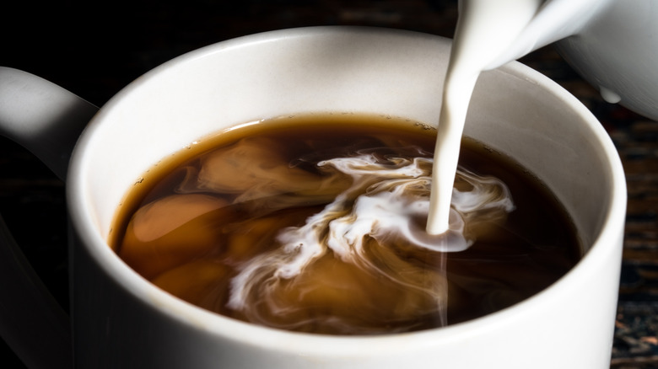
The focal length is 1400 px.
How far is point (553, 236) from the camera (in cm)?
27.1
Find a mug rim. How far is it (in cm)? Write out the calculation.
Position in the image: (302, 338)
Edges: (78, 237), (622, 220)
Span in pixels = √((622 - 78)² + (237 - 220)²) = 544 px
Real span ≈ 8.4 cm
Depth = focal length × real span / span in pixels = 1400 × 8.4 / 544 = 21.6 cm
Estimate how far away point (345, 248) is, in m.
0.265
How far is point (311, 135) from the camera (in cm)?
29.9
